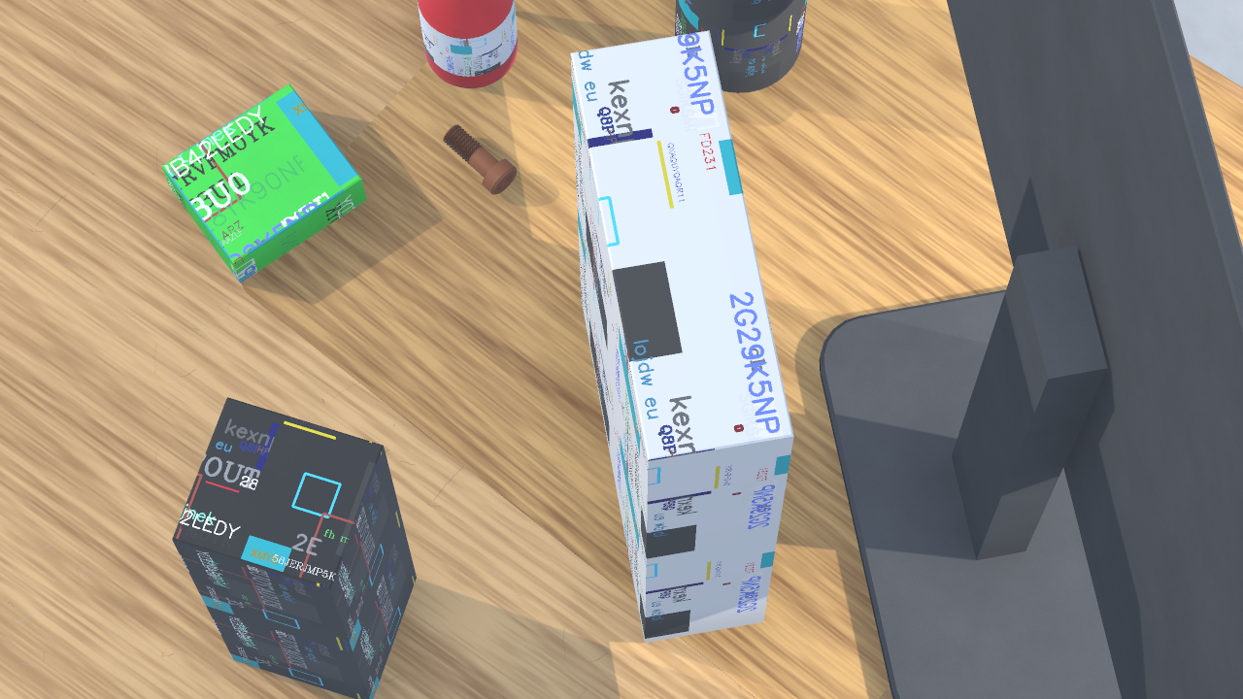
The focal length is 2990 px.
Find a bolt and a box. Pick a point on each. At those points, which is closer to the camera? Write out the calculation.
Bolt: pixel (481, 160), depth ~ 154.4 cm
Box: pixel (679, 334), depth ~ 121.4 cm
Depths: 121.4 < 154.4
Closer: box
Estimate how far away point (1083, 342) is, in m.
1.227
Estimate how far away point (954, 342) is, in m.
1.515
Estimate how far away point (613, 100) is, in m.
1.250
